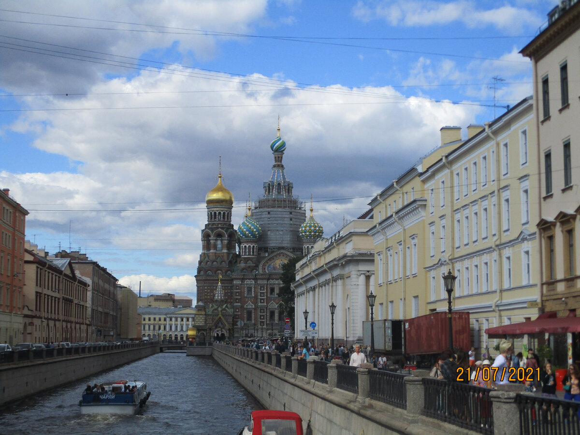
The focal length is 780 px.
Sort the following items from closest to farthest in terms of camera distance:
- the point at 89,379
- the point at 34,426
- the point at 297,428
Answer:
the point at 297,428
the point at 34,426
the point at 89,379

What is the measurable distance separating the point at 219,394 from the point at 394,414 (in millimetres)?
34391

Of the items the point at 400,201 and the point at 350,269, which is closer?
the point at 400,201

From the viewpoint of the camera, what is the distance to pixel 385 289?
184 feet

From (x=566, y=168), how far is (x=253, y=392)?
2552cm

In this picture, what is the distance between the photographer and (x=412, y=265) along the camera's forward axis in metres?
48.8

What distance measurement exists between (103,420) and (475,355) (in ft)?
55.7

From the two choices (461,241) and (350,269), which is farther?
(350,269)

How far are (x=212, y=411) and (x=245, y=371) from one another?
14738mm

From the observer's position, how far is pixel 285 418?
20562 millimetres

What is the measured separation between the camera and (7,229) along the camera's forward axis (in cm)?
6150

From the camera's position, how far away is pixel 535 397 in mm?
9766

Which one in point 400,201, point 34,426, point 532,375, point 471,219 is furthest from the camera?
point 400,201

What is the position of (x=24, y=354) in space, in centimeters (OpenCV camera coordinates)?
(-1475, 762, 4356)

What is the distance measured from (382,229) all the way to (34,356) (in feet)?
82.0

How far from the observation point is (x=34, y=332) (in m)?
71.3

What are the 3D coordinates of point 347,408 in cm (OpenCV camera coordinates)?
(139, 461, 1889)

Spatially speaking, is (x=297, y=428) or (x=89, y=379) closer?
(x=297, y=428)

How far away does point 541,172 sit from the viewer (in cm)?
2948

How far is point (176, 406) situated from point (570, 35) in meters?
26.7

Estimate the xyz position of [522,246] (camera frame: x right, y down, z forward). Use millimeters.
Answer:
(9679, 1216, 32562)

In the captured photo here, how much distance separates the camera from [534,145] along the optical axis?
31.0 meters

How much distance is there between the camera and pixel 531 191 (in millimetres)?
31391
